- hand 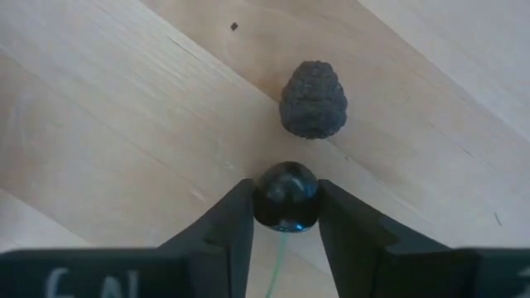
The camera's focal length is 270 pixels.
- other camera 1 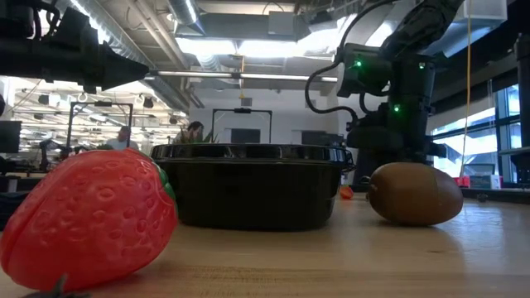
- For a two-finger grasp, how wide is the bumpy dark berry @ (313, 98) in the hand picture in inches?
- roughly 0.9 inches
